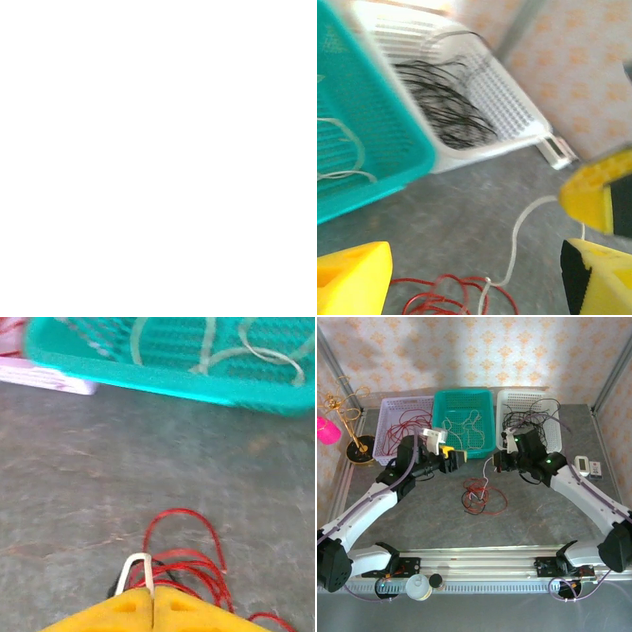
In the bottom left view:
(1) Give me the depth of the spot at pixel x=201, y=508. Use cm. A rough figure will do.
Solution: 32 cm
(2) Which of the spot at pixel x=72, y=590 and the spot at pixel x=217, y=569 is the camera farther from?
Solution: the spot at pixel x=72, y=590
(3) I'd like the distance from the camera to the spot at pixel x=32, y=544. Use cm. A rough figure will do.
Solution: 38 cm
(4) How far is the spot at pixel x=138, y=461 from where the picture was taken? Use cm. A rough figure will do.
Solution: 35 cm
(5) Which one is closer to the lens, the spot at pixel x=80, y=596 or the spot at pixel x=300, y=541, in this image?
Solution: the spot at pixel x=300, y=541
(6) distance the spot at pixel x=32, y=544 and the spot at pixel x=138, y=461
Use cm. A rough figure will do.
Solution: 14 cm
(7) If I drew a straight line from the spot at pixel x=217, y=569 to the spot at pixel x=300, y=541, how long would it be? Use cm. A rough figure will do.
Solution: 7 cm
